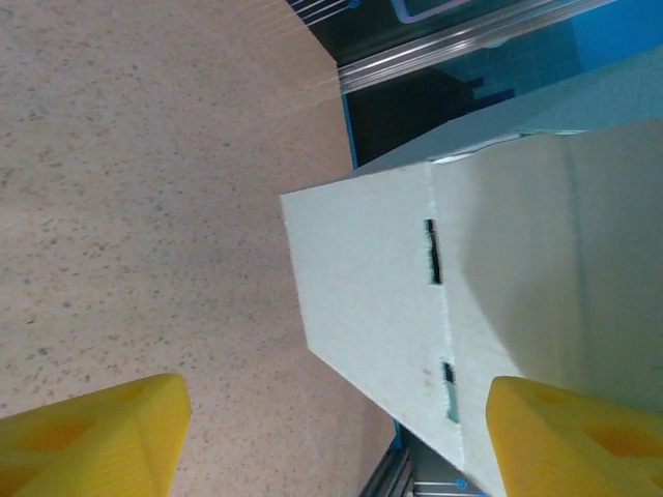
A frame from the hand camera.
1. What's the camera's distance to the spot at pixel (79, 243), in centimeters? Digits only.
23.1
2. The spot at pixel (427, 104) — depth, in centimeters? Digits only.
76.7
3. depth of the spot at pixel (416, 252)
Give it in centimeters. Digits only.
13.8
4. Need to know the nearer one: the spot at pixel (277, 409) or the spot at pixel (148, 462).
spot at pixel (148, 462)
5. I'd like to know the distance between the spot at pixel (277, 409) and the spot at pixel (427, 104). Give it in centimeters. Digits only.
62.1
